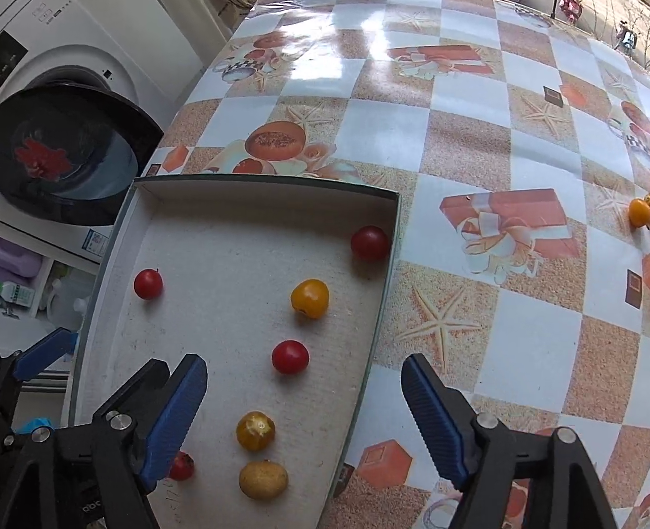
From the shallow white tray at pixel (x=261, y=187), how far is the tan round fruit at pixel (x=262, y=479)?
Measured in 3D, the distance from the shallow white tray at pixel (x=261, y=187) to the tan round fruit at pixel (x=262, y=479) is 173 mm.

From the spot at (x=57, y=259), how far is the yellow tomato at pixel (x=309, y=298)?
The segment joining the spot at (x=57, y=259) and the yellow tomato at pixel (x=309, y=298) has a length of 930 mm.

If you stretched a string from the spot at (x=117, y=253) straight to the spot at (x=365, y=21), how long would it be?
The distance of the spot at (x=117, y=253) from the spot at (x=365, y=21) is about 347 mm.

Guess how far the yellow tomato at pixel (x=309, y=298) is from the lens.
The range from the camera to the yellow tomato at pixel (x=309, y=298) is 167 mm.

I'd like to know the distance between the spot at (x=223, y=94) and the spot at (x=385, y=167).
The estimated distance from the spot at (x=385, y=167) to the spot at (x=223, y=94) is 193 mm.

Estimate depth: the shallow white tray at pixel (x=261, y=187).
Measured from the camera, the shallow white tray at pixel (x=261, y=187) is 187 mm away.

